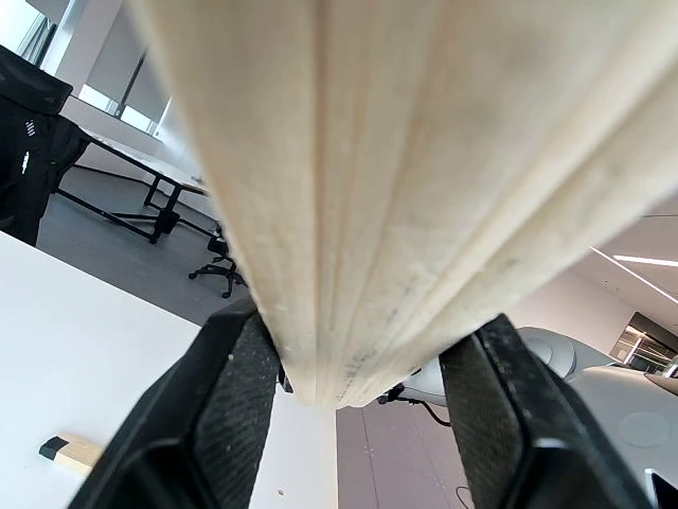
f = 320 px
the sloping leg @ 361,160 depth from viewpoint (metres): 0.040
the point at 352,16 depth (from camera) (metres): 0.031
sensor-to-point at 267,265 distance (metres): 0.056
real distance the point at 42,120 to the sloping leg @ 361,160 (metres): 1.528
camera-to-point at 517,155 distance (metres): 0.039
the point at 306,303-to-point at 89,452 depth gap (metres): 0.237
the point at 517,155 ↔ the point at 306,303 distance (metres): 0.042
depth reading for the point at 42,120 (metres): 1.057
